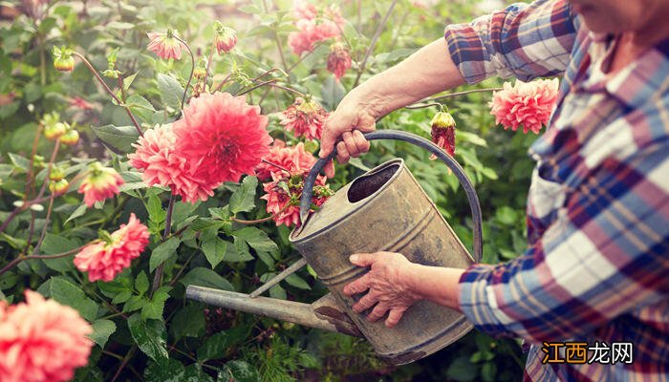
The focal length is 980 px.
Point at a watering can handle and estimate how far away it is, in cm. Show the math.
Position in the image: (419, 143)
Endpoints: (315, 162), (478, 197)
Size in the image = sqrt((478 - 315)^2 + (197 - 162)^2) = 167 px
Actual size: about 23.4 cm
Distance from the camera = focal length * actual size / size in the image = 980 * 23.4 / 167 = 137.3 cm
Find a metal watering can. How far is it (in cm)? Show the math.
Position in the image: (370, 230)
Endpoints: (204, 302), (476, 196)
Size in the image = sqrt((476 - 204)^2 + (302 - 196)^2) = 292 px
Actual size: about 41.0 cm
Distance from the camera = focal length * actual size / size in the image = 980 * 41.0 / 292 = 137.6 cm
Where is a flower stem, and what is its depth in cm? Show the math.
Position in the image: (164, 237)
Endpoints: (154, 291), (173, 191)
Size in the image = sqrt((173 - 154)^2 + (291 - 191)^2) = 102 px
Actual size: about 15.9 cm
Distance from the camera = focal length * actual size / size in the image = 980 * 15.9 / 102 = 152.8 cm
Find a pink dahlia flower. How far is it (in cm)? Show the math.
Position in the image: (222, 137)
Endpoints: (175, 135), (271, 138)
Size in the image = sqrt((271 - 175)^2 + (138 - 135)^2) = 96 px
Actual size: about 13.0 cm
Distance from the camera = focal length * actual size / size in the image = 980 * 13.0 / 96 = 132.7 cm
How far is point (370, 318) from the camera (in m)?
1.386
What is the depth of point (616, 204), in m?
1.086
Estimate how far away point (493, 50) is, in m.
1.451
